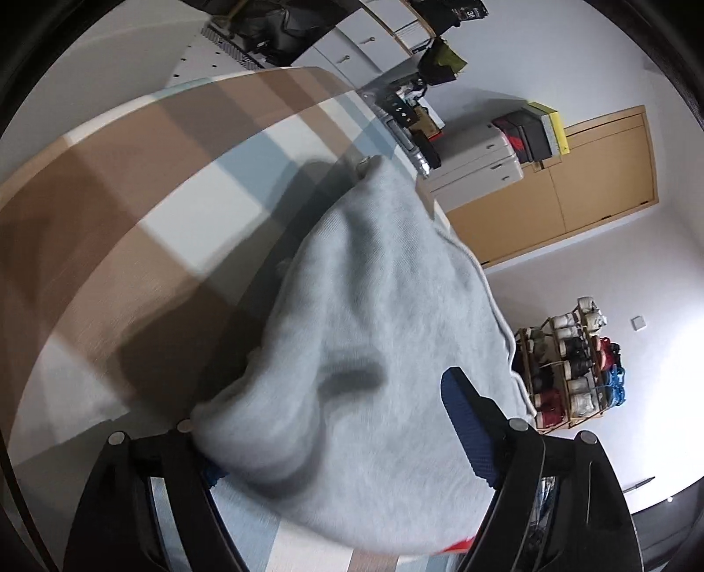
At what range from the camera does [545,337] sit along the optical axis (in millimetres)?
1330

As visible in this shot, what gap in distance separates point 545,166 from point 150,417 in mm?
2081

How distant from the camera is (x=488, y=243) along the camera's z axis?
1919mm

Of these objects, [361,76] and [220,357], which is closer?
[220,357]

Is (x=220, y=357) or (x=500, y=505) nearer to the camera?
(x=500, y=505)

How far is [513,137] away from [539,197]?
28.10 inches

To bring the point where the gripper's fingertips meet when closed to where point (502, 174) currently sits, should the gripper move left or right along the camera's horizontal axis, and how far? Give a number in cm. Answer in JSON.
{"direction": "right", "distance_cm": 75.1}

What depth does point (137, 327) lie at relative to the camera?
0.301 ft

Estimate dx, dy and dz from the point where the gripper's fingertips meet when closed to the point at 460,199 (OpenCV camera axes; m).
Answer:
(0.574, -0.565, 1.129)

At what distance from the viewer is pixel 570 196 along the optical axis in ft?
4.52

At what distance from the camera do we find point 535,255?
182.7 cm

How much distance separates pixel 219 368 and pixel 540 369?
1.63m

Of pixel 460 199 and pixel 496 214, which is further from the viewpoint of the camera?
pixel 496 214

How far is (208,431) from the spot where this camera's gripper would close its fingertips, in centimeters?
7.6

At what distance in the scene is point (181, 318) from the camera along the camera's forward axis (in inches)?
4.33

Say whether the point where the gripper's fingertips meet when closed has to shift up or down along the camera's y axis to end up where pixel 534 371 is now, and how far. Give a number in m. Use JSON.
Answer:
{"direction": "down", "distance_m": 0.356}

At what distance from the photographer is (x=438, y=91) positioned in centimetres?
118.2

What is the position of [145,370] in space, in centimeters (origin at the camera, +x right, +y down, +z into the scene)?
(-8.6, 2.9, 8.9)

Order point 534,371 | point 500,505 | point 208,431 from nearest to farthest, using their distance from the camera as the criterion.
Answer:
point 500,505 < point 208,431 < point 534,371

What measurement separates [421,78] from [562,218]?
1.46 meters

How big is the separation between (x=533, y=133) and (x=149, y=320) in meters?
1.57

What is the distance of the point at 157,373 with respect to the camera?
93mm

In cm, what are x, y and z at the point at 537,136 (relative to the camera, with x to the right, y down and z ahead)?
(94.7, -83.8, 94.3)

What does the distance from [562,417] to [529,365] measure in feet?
1.23

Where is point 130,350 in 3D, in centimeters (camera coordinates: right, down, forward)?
(-9.2, 2.1, 8.6)

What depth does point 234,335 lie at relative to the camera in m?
0.13

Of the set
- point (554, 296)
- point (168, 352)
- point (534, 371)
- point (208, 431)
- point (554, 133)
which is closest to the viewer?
point (208, 431)
